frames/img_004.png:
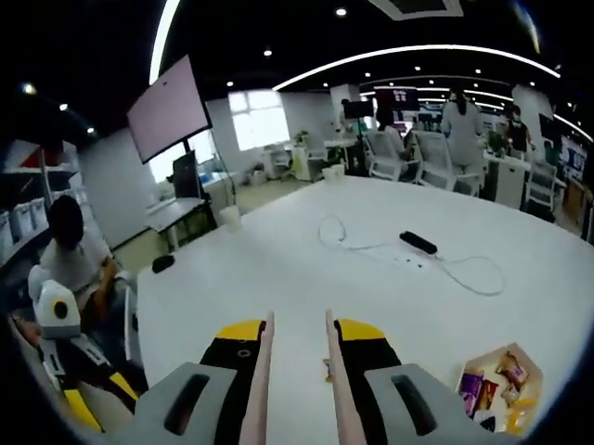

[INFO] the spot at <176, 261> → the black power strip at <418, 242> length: 0.764 m
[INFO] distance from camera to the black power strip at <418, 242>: 0.434 m
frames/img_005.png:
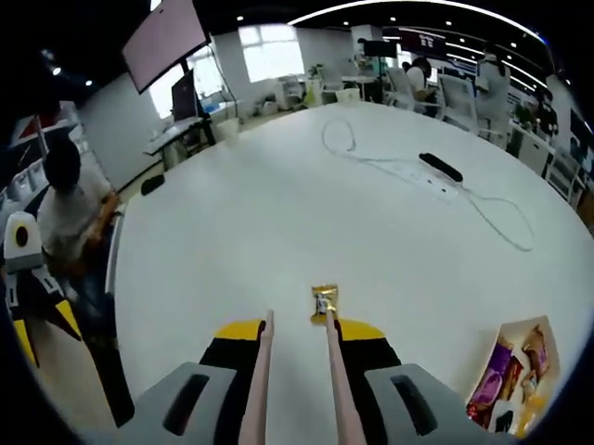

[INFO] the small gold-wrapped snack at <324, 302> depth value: 0.193 m
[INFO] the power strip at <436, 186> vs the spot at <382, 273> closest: The spot at <382, 273>
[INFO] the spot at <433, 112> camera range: 1.298 m
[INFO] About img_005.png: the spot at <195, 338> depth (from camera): 0.181 m
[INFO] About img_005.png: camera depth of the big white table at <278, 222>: 0.292 m
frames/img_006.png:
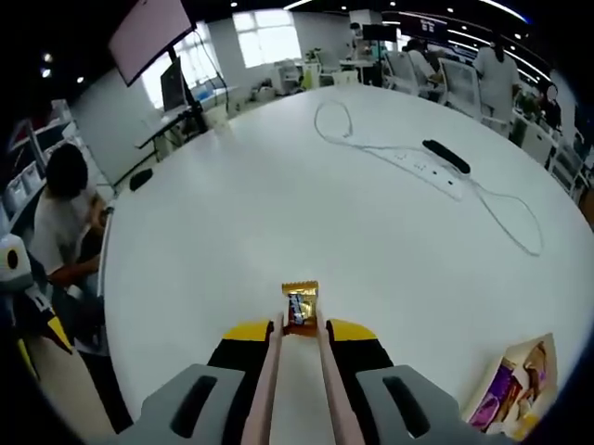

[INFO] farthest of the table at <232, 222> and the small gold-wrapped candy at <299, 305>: The table
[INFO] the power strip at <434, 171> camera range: 0.268 m
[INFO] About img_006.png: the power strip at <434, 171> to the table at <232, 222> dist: 0.337 m
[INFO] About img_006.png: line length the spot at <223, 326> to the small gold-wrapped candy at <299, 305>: 0.100 m
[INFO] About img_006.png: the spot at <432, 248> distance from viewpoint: 0.188 m
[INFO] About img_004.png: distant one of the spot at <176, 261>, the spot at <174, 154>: The spot at <174, 154>
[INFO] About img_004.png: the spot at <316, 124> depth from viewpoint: 5.413 m
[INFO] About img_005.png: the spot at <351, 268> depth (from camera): 0.220 m
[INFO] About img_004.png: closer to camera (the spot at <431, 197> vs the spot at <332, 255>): The spot at <332, 255>
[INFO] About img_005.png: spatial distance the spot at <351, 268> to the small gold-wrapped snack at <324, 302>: 0.053 m
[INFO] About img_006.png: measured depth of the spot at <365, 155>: 0.321 m
